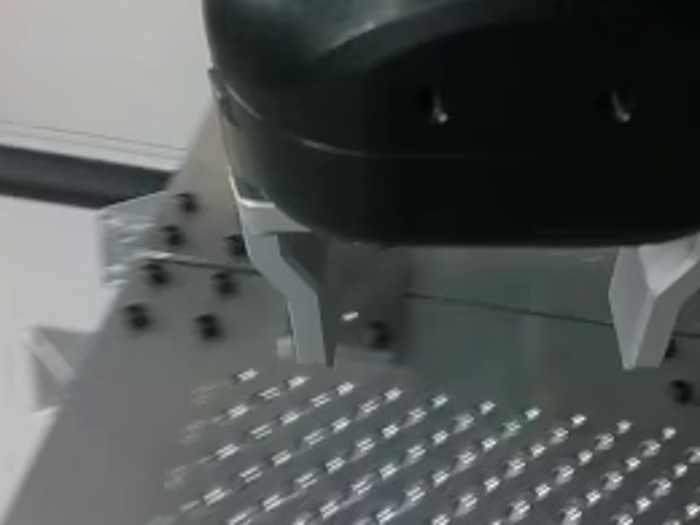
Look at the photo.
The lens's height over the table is 0.241 m.
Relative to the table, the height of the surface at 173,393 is 0.000 m.
